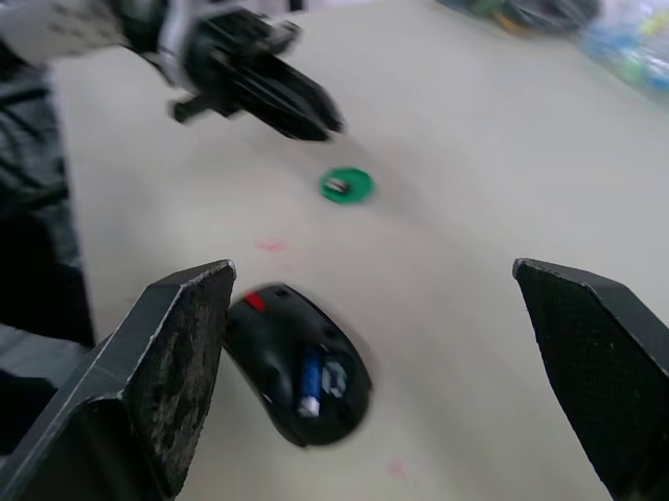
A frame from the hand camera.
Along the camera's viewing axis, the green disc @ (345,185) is 35 centimeters out.
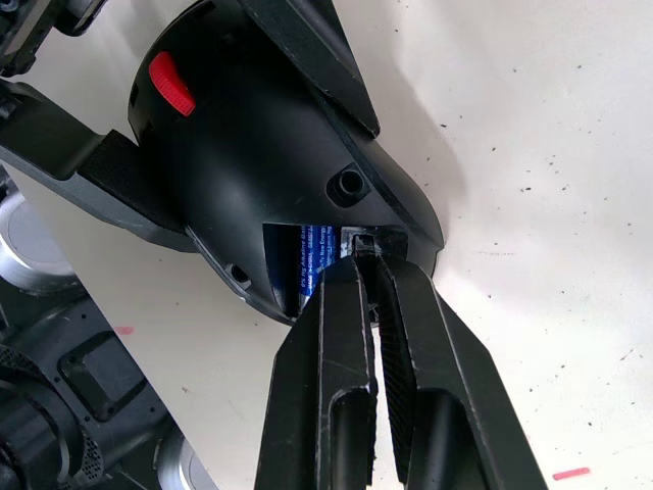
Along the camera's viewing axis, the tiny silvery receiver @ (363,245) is 10 centimeters out.
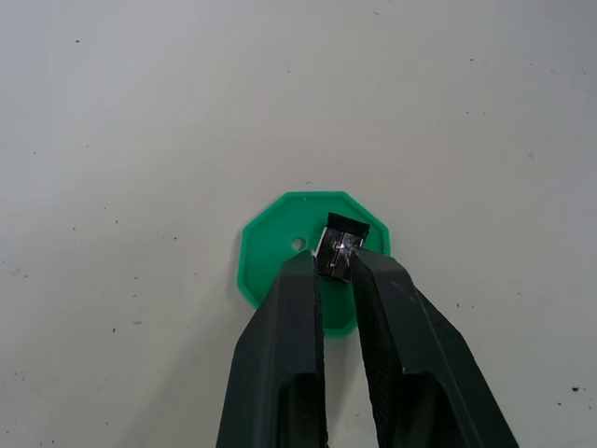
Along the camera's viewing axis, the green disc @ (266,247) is 12 centimeters out.
